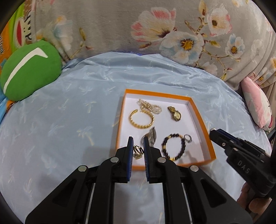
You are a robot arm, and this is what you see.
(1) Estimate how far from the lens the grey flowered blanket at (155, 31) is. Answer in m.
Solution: 0.345 meters.
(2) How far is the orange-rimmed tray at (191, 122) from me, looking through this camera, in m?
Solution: 0.273 meters.
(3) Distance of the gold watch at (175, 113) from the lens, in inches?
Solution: 10.6 inches.
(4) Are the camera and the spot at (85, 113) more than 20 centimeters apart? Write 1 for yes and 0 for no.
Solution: 1
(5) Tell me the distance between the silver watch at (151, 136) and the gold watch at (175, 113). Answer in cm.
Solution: 9.7 centimeters.
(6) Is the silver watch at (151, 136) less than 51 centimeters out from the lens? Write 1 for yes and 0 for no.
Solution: 1
